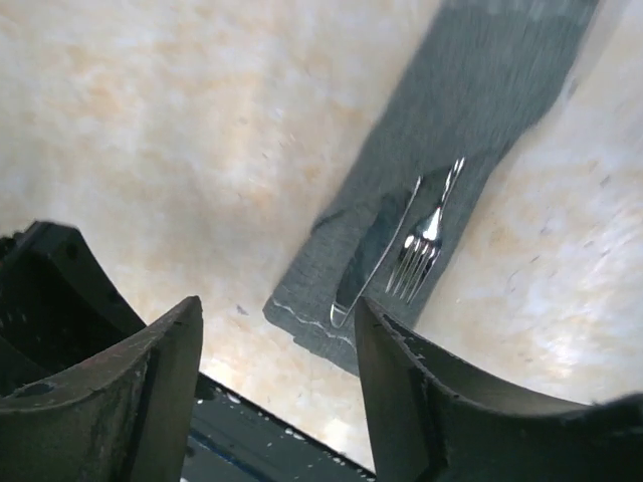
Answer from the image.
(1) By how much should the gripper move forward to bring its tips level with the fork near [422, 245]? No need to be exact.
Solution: 4 inches
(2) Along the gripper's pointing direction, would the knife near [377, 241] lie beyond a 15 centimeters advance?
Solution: no
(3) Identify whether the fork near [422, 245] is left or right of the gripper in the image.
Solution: right
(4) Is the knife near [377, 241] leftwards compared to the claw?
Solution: no
